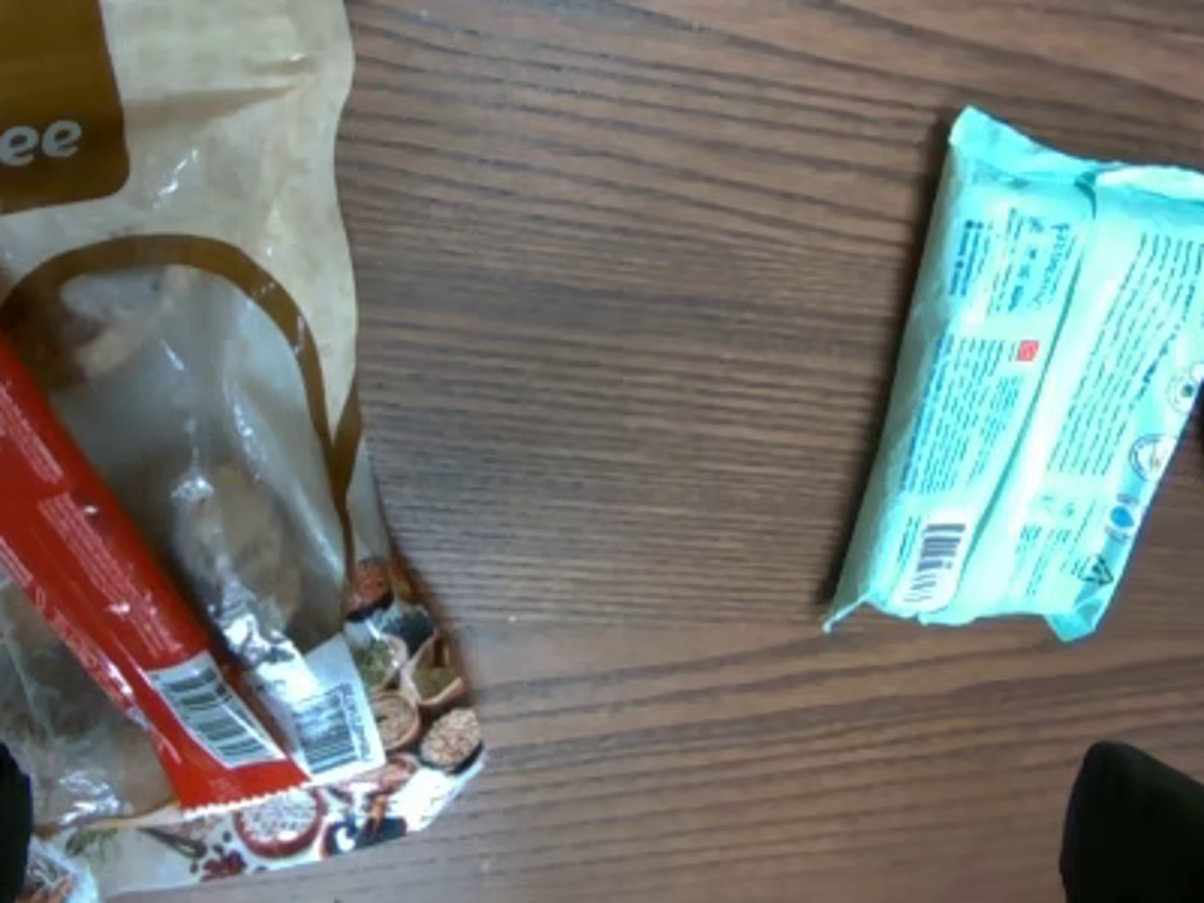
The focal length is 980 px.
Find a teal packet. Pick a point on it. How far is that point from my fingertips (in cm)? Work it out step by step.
Where the fingertips would meet: pixel (519, 797), depth ~ 9.5 cm
Teal packet: pixel (1091, 254), depth ~ 21.8 cm
Ahead = object depth - fingertip depth = 21.8 - 9.5 = 12.3 cm
Right of the fingertips ~ 12.7 cm
Down from the fingertips ~ -7.8 cm
Total distance = sqrt(ahead**2 + right**2 + down**2) = sqrt(12.3**2 + 12.7**2 + (-7.8)**2) = 19.3 cm
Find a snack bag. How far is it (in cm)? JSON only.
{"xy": [82, 58], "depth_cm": 17.8}
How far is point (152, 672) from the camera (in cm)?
20.0
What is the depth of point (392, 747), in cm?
23.5
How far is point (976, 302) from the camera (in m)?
0.222
